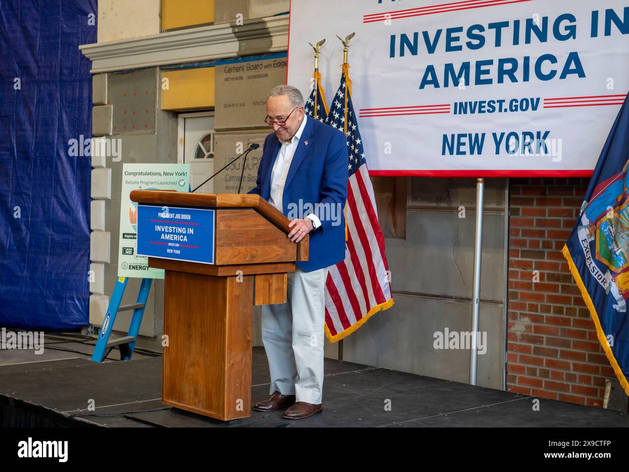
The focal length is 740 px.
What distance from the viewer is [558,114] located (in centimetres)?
387

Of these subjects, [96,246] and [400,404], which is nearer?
[400,404]

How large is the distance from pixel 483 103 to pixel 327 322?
5.55ft

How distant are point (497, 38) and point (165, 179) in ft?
7.82

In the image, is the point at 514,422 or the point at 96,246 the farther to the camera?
the point at 96,246

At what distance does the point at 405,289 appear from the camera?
16.1 feet

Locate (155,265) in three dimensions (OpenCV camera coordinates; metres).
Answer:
(-0.73, 0.13, 3.38)

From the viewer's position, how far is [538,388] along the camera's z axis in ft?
14.2

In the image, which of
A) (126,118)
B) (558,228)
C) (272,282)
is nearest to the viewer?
(272,282)

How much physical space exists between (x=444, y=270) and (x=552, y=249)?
0.72 meters

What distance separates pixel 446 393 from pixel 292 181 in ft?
4.92

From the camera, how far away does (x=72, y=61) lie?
7421 millimetres

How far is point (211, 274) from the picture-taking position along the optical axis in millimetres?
3076

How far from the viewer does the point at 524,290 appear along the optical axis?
14.4 feet

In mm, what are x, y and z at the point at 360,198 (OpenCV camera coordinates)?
(293, -237, 4680)

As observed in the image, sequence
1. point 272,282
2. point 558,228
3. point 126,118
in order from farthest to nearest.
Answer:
1. point 126,118
2. point 558,228
3. point 272,282

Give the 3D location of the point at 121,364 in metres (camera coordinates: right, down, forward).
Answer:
(-1.23, 0.82, 4.74)

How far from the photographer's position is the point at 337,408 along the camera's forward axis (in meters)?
3.61

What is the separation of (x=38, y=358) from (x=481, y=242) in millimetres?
4176

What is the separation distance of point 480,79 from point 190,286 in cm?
204

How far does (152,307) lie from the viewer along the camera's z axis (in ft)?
22.1

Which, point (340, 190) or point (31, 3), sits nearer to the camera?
point (340, 190)

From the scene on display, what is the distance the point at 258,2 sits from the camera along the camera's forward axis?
19.3ft
